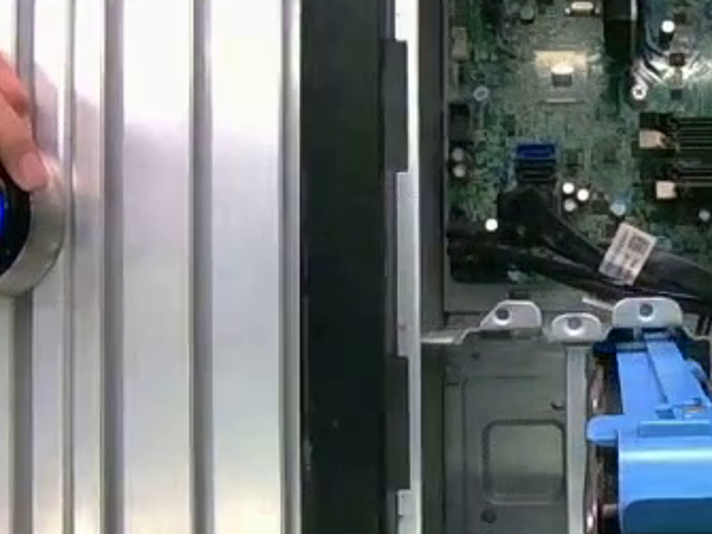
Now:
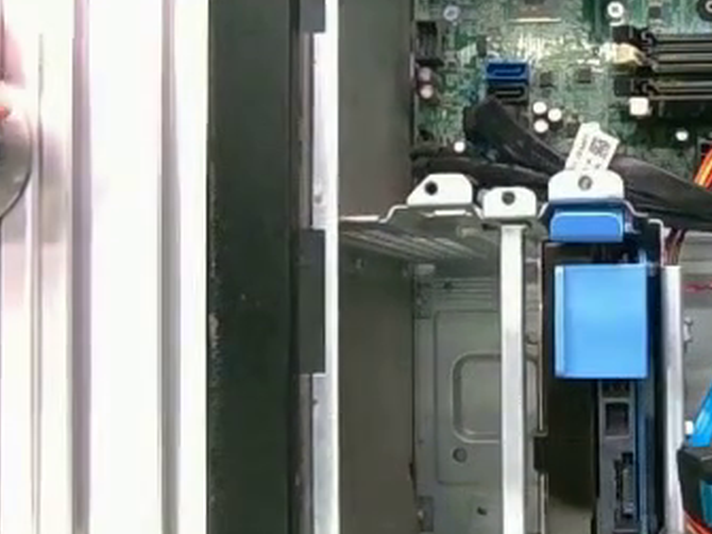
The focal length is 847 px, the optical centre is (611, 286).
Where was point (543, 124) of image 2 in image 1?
[571, 203]
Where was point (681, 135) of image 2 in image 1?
[703, 214]
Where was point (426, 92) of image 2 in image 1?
[458, 171]
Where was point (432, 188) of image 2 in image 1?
[503, 314]
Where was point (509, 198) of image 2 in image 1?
[574, 324]
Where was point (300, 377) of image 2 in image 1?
[388, 495]
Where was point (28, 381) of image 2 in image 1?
[62, 445]
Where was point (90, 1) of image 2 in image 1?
[122, 72]
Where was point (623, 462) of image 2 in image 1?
out of view
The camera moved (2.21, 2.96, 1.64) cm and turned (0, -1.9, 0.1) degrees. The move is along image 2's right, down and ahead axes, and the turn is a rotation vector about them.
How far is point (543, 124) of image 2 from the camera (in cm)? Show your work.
In image 1: (571, 203)
Lens distortion: small
Without the rotation = (571, 203) rotated by (0, 1.9, -0.1) degrees = (599, 203)
Disparity in y = 203 - 124 = 79 px
Pixels from centre = 203 - 286 = -83 px
Depth = (focal length * move down - pixels from centre * move ahead) / disparity = (847 * 2.96 - (-83) * 1.64) / 79 = (2507.12 - (-136.12)) / 79 = 2643.24 / 79 = 33.5 cm
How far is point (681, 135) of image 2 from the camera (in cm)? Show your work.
In image 1: (703, 214)
Lens distortion: small
Without the rotation = (703, 214) rotated by (0, 1.9, -0.1) degrees = (731, 214)
Disparity in y = 214 - 135 = 79 px
Pixels from centre = 214 - 286 = -72 px
Depth = (focal length * move down - pixels from centre * move ahead) / disparity = (847 * 2.96 - (-72) * 1.64) / 79 = (2507.12 - (-118.08)) / 79 = 2625.2 / 79 = 33.2 cm
